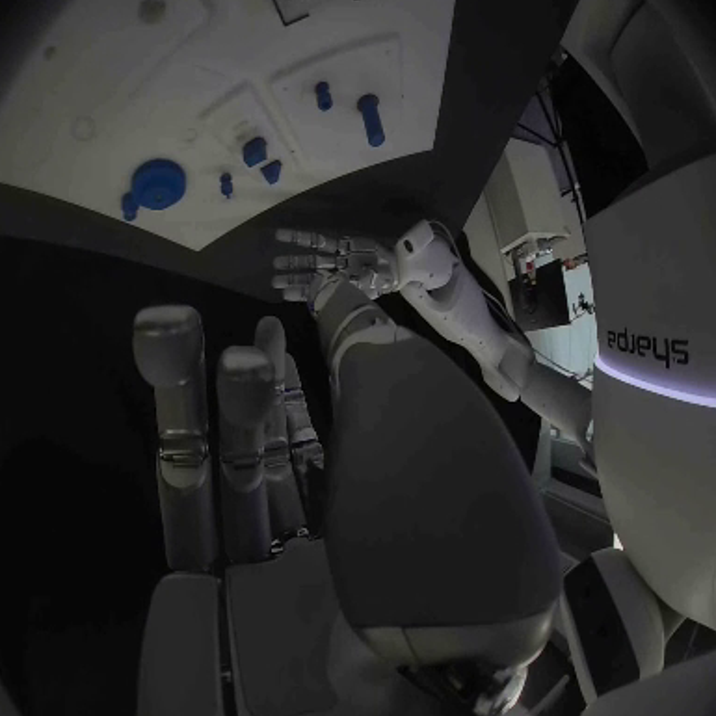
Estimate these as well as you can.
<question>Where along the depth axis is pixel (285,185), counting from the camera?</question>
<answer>approximately 11.7 in</answer>
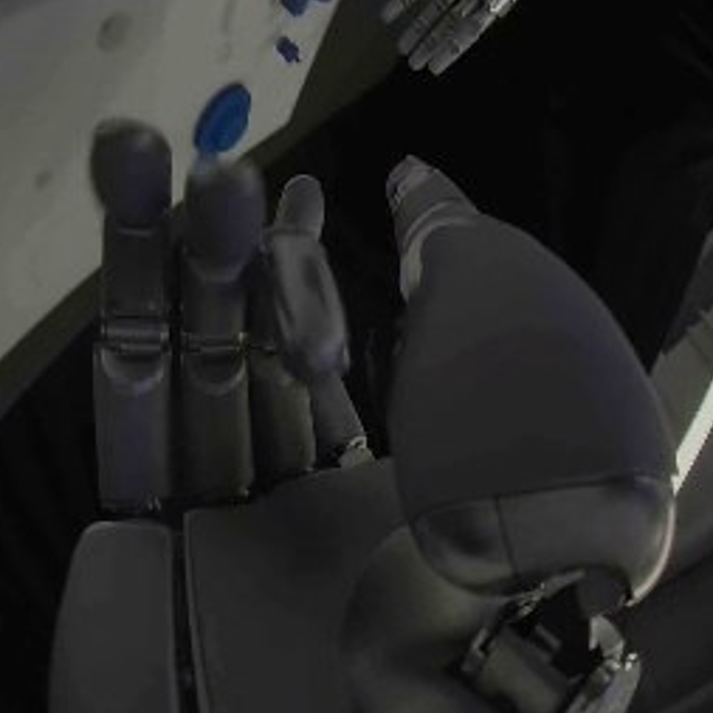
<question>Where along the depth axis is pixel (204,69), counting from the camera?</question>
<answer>approximately 7.6 in</answer>
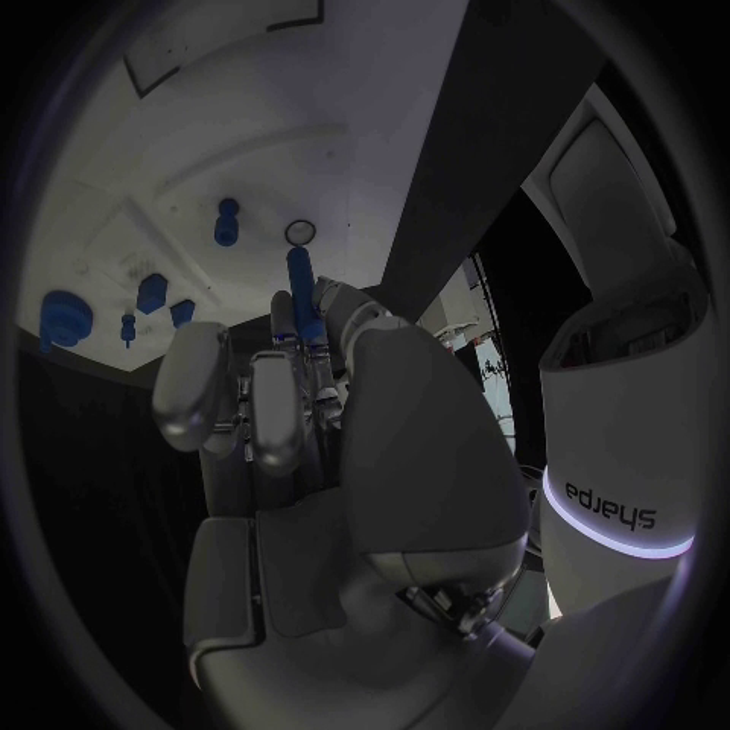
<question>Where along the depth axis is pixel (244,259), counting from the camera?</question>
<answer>approximately 5.2 in</answer>
